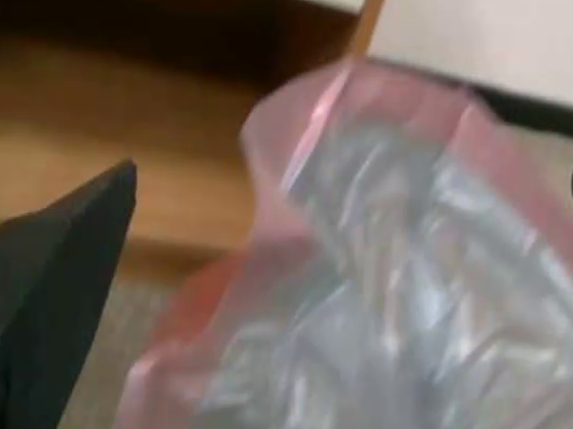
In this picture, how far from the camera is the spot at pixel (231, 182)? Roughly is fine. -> Depth: 54cm.
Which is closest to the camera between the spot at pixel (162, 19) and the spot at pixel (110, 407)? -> Going with the spot at pixel (110, 407).
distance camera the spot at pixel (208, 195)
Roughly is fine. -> About 52cm.
